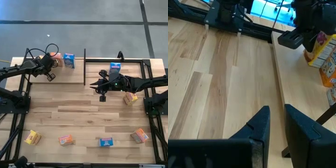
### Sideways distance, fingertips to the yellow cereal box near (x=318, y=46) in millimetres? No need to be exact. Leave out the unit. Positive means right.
141

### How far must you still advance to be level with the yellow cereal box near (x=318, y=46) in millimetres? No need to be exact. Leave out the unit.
337

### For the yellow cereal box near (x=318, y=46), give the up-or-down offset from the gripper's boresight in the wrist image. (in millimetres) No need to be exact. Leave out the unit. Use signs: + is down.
-5

